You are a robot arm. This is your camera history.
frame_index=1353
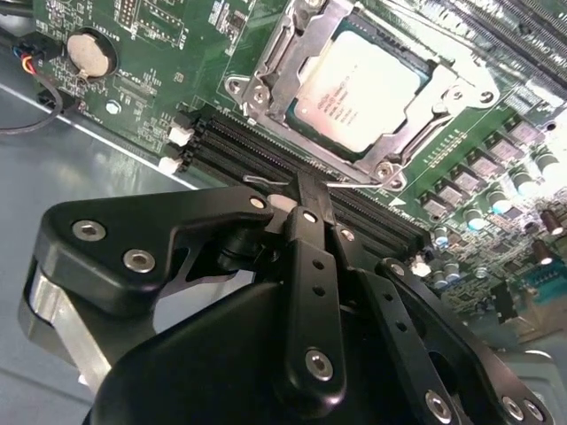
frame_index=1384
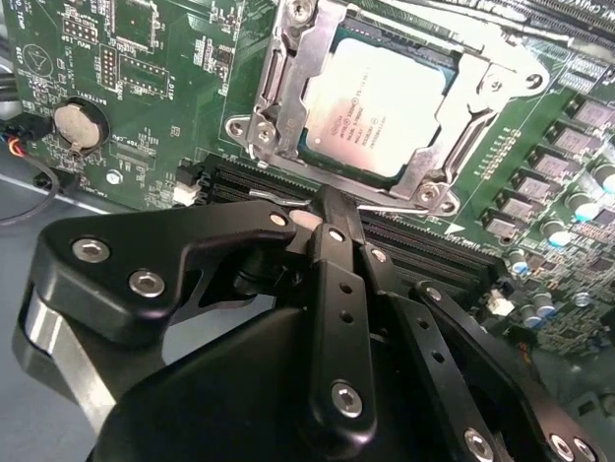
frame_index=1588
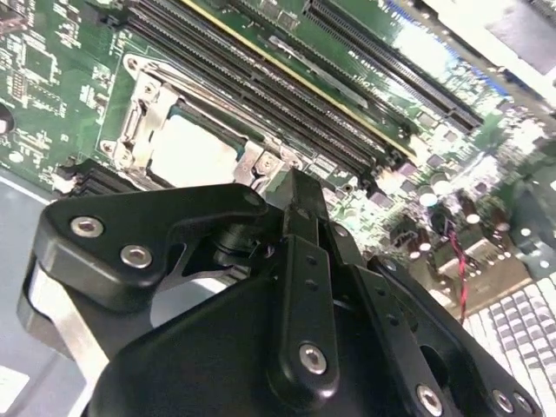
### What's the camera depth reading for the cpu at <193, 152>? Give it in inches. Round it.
7

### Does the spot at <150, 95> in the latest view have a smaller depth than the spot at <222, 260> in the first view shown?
no

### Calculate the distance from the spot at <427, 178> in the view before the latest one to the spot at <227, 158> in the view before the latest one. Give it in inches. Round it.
3

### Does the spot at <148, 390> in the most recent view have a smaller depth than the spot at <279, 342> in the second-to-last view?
yes

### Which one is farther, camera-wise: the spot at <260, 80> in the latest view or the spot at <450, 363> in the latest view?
spot at <260, 80> in the latest view

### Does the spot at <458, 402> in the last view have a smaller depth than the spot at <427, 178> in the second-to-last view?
yes

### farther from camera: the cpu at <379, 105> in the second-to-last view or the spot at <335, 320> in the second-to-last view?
cpu at <379, 105> in the second-to-last view

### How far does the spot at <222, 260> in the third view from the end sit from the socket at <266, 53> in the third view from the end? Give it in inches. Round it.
4

